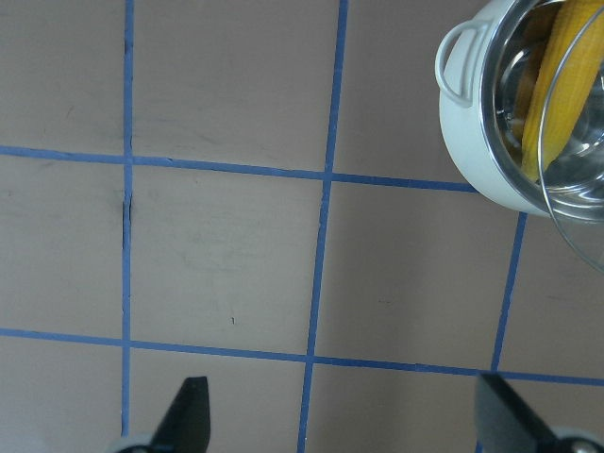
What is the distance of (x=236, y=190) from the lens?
530 mm

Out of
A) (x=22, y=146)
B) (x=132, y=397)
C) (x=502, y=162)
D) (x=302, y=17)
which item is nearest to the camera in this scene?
(x=502, y=162)

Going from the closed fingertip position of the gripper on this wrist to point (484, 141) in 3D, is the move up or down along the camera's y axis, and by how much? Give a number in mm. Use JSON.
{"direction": "up", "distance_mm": 133}

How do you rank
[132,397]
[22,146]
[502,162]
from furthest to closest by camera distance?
[132,397]
[22,146]
[502,162]

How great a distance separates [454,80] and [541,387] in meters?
0.420

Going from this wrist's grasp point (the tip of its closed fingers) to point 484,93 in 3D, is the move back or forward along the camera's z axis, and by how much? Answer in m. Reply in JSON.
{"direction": "forward", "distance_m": 0.216}

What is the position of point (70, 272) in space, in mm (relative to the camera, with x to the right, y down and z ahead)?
(-299, 59, 553)

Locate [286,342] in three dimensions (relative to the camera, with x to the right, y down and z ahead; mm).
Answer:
(-26, 151, 566)

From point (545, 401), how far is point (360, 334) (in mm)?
265

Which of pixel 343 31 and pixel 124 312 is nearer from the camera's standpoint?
pixel 343 31

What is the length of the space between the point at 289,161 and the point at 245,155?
52 mm

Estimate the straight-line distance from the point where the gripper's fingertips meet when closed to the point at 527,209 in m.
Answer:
0.340

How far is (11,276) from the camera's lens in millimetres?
555

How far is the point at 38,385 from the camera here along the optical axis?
0.584 metres

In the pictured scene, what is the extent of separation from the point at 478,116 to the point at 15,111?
1.694 feet

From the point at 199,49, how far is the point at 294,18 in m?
0.114

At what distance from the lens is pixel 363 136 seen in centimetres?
51.6

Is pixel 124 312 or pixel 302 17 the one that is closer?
pixel 302 17

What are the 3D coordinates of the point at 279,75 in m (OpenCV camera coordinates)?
(-0.030, -0.174, 0.505)

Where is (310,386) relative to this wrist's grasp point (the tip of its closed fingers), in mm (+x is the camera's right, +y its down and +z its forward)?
(-6, 154, 416)

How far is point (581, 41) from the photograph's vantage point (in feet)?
1.329

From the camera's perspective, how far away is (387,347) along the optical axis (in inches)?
22.25

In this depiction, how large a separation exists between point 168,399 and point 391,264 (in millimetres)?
346

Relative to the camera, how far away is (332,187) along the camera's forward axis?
1.731 feet

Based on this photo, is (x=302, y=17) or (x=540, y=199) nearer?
(x=540, y=199)

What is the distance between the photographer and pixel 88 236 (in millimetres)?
544

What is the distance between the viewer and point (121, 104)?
20.22 inches
